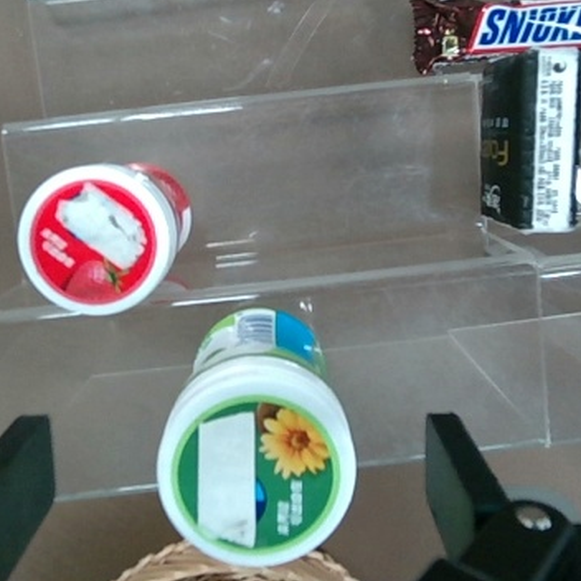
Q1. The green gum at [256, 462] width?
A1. Approx. 5.3 centimeters.

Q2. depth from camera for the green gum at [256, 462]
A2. Approx. 16.9 centimeters.

